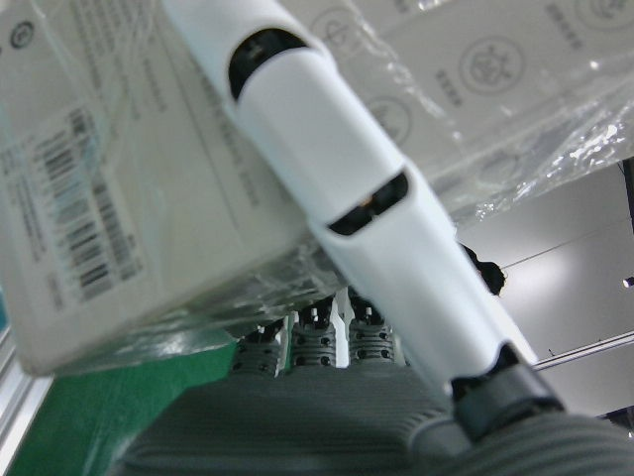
Operator: pixel x=508, y=182 or pixel x=228, y=89 nearer to camera
Robot: Pixel x=228, y=89.
Operator: pixel x=207, y=403 or pixel x=389, y=295 nearer to camera
Robot: Pixel x=389, y=295.
Operator: What's the range from the camera to the wrapped box at x=150, y=198?
Robot: 0.093 m.
Operator: Estimate depth: pixel x=412, y=143.
Robot: 0.081 m.
Operator: From where this photo was taken, how far away is pixel x=255, y=439?
Robot: 0.092 m.
Operator: How far off is pixel x=150, y=251 from whoever took this picture?
Robot: 0.093 m.
